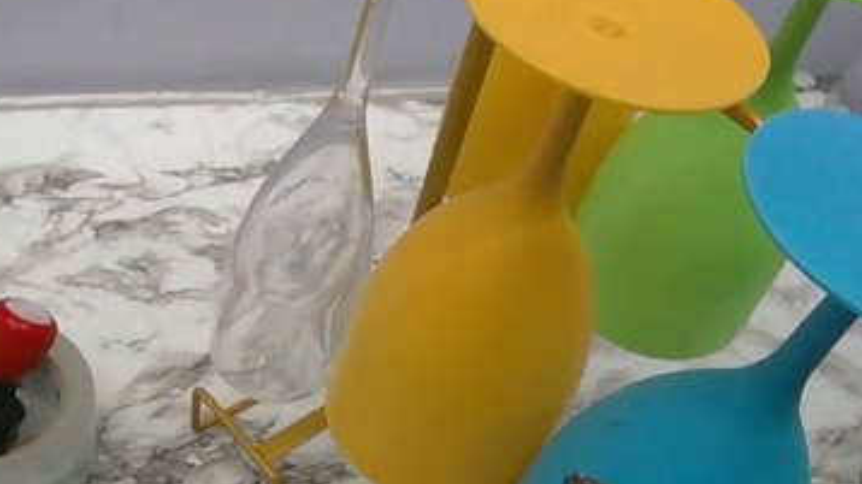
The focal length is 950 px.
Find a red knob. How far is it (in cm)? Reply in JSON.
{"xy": [18, 326], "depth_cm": 46.1}
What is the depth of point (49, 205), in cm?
61.9
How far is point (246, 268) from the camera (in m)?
0.356
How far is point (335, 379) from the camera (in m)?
0.333
